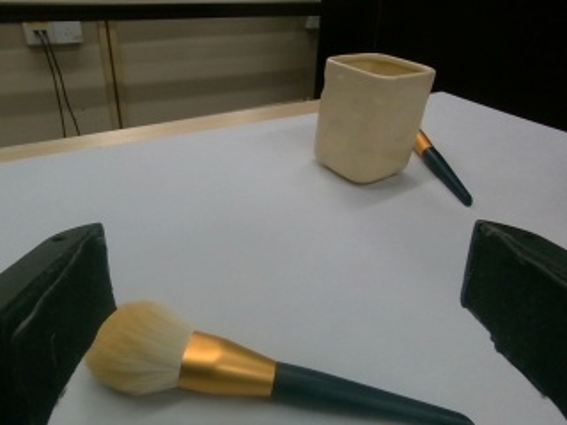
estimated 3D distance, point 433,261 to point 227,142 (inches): 10.2
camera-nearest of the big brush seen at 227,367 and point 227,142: big brush seen at 227,367
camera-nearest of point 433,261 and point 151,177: point 433,261
